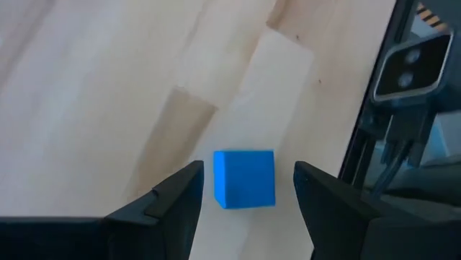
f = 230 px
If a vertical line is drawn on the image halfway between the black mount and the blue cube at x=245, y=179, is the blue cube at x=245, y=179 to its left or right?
left
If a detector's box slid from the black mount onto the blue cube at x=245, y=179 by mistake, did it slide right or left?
left
